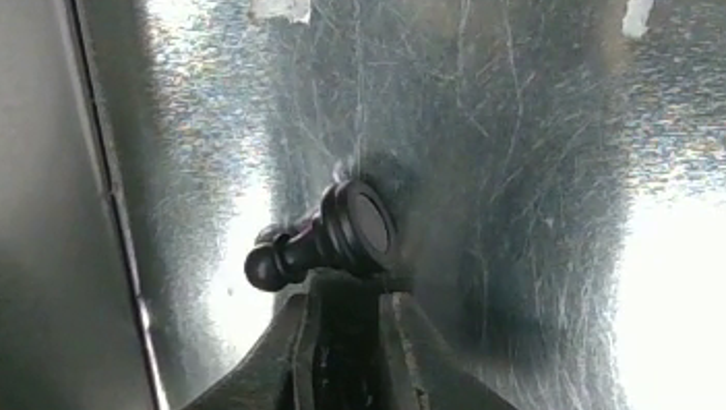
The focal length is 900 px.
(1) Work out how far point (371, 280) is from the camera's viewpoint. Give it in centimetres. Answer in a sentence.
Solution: It's 14.6 centimetres away.
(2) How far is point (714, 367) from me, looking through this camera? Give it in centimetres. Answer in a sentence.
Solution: I'd estimate 14.8 centimetres.
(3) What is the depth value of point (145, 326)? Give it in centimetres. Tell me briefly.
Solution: Roughly 15.5 centimetres from the viewpoint.
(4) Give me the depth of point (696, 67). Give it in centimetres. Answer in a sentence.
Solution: It's about 13.5 centimetres away.
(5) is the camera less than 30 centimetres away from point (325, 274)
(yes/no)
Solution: yes
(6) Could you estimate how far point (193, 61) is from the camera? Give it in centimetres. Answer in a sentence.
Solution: I'd say 14.2 centimetres.
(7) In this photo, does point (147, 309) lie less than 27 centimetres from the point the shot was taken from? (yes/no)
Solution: yes
